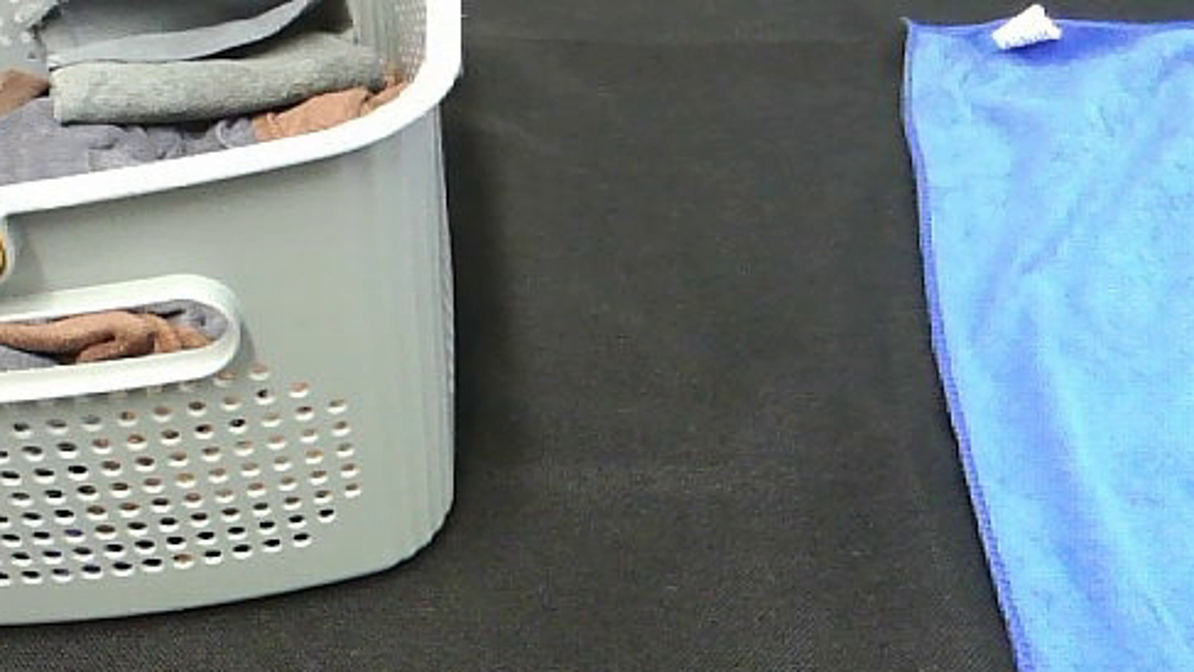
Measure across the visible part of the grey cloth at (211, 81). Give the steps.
Real size ≈ 15.0 cm
Edge pixels: (56, 104), (379, 58)
Size in the image = √((379 − 56)² + (104 − 58)²) = 326 px
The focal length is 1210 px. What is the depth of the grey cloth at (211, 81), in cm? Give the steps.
Distance from the camera = focal length × real size ÷ size in the image = 1210 × 15.0 ÷ 326 = 55.7 cm
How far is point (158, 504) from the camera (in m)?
0.395
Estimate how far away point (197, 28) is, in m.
0.597
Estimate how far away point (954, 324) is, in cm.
52.9
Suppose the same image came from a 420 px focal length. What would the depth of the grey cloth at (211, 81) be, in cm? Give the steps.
Distance from the camera = focal length × real size ÷ size in the image = 420 × 15.0 ÷ 326 = 19.3 cm
